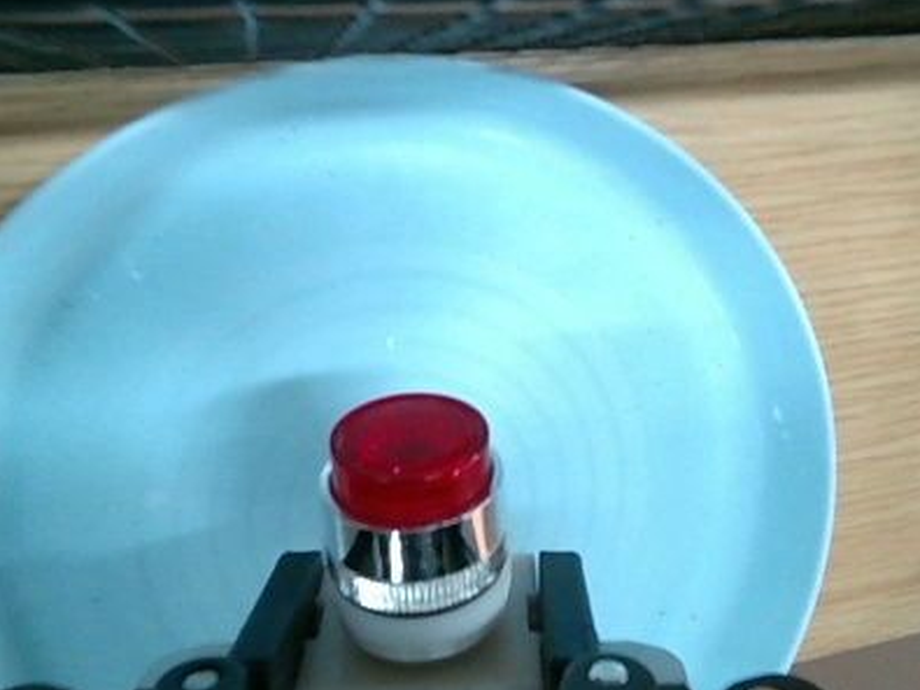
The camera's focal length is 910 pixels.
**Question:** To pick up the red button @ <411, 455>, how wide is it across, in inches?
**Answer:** 1.0 inches

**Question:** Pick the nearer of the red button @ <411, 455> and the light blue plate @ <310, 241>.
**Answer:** the red button

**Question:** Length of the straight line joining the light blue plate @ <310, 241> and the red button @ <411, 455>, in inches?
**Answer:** 2.4 inches

